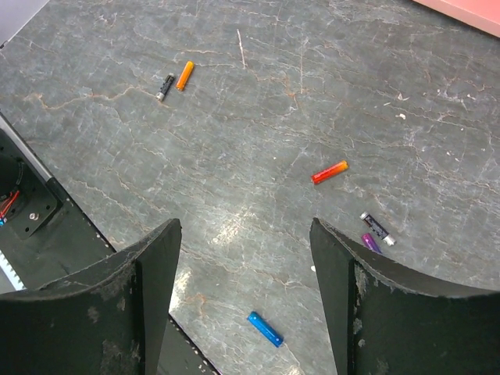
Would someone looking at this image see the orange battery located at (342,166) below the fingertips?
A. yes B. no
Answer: B.
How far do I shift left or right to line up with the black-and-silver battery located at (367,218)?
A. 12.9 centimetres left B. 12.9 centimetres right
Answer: B.
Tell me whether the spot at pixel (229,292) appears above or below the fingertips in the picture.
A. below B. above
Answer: A.
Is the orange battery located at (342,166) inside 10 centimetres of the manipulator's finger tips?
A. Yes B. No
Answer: B.
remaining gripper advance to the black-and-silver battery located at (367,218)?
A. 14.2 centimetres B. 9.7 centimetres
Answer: B.
